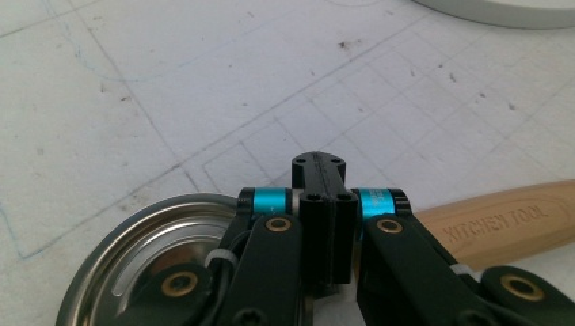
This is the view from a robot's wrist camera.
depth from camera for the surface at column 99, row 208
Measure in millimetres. 114 mm
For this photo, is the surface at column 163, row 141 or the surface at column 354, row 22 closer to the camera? the surface at column 163, row 141
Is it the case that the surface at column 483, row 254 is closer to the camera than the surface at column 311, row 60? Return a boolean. true
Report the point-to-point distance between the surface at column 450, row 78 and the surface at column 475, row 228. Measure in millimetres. 86 mm
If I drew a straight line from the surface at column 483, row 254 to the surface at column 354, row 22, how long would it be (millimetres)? 136 mm
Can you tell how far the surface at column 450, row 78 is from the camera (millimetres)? 150 mm
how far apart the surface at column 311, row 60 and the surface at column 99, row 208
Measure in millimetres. 119 mm
